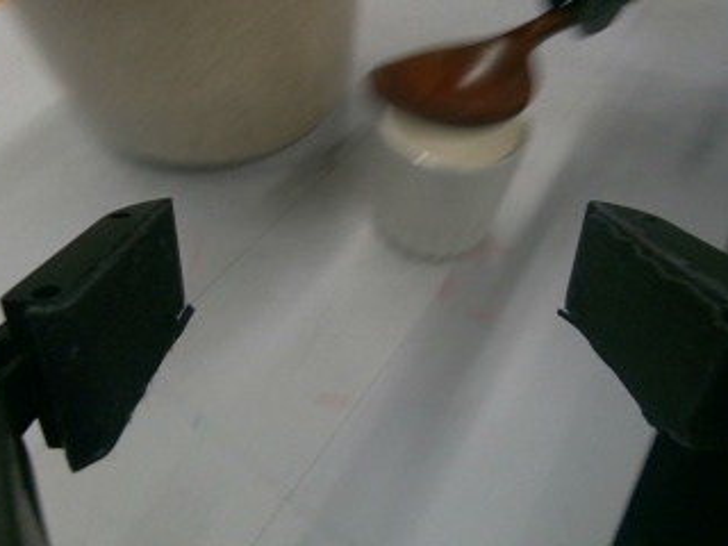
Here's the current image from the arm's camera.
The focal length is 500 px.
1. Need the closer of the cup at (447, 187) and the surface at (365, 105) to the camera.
The cup at (447, 187).
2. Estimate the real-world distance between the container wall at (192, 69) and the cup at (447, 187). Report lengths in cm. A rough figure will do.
12 centimeters.
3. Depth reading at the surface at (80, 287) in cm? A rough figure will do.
7 centimeters.
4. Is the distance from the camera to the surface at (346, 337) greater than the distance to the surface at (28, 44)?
No.
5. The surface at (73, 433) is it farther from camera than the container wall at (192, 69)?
No.
